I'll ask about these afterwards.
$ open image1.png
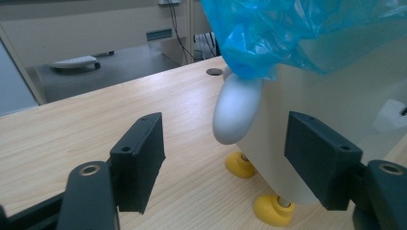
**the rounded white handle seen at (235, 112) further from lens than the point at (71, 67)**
nope

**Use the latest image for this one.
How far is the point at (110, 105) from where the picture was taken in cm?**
Roughly 44.3 cm from the viewpoint.

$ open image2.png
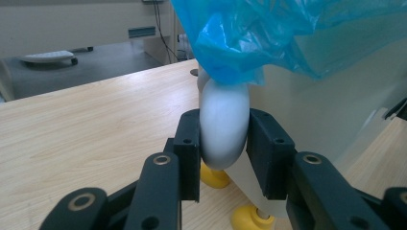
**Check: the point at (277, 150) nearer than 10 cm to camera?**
yep

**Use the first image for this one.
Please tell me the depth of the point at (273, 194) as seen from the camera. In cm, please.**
25.7 cm, roughly.

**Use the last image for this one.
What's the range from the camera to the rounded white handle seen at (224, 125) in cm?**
About 8.5 cm.

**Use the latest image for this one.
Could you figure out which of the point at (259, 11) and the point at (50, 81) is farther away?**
The point at (50, 81).

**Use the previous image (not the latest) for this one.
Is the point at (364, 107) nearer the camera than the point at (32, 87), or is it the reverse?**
The point at (364, 107) is closer to the camera.

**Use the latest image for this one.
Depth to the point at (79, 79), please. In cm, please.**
The point at (79, 79) sits about 160.7 cm away.

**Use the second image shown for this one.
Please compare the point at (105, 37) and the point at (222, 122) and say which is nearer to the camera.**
Looks like the point at (222, 122).

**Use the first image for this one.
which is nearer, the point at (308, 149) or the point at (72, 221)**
The point at (72, 221) is in front.

